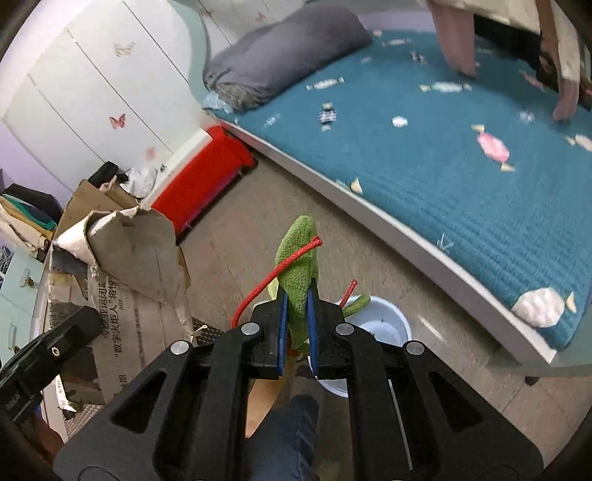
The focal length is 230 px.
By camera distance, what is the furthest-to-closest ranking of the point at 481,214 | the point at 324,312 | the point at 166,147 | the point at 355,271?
the point at 166,147, the point at 355,271, the point at 481,214, the point at 324,312

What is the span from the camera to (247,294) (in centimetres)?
98.6

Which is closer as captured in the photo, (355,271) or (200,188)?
(355,271)

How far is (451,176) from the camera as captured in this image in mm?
364

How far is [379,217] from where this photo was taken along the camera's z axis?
0.446 metres

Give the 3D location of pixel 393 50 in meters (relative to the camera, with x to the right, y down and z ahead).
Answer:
(0.463, -0.857, 0.776)

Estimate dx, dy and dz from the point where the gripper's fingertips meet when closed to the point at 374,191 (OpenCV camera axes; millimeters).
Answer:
(154, -111, 312)

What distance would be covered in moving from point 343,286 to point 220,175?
3.274ft

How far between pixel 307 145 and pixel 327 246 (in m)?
0.447

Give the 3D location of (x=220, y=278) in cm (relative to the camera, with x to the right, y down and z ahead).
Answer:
(-39.9, 26.0, 110.7)

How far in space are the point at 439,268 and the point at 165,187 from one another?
4.586 ft

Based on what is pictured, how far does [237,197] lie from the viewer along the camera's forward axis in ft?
4.548

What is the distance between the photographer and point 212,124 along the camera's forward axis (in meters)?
1.440

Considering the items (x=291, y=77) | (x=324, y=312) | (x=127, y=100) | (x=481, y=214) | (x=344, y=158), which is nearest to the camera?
(x=324, y=312)

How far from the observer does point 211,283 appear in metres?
1.120

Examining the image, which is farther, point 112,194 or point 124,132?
point 124,132

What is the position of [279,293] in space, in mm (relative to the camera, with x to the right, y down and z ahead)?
(-8, 29, 100)

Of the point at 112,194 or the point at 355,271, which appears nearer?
the point at 355,271

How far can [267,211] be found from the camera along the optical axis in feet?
3.936

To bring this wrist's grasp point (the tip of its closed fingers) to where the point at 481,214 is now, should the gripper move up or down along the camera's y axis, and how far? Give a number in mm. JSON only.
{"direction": "up", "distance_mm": 59}

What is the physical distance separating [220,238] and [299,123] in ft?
2.698

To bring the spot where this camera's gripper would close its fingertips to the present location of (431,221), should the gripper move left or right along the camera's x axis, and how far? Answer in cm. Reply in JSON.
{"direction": "right", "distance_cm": 23.0}

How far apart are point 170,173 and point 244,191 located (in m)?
0.487

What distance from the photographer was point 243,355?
0.205 ft

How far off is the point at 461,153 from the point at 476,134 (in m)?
0.086

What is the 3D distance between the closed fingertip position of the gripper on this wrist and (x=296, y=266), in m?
0.029

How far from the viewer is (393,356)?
0.065 meters
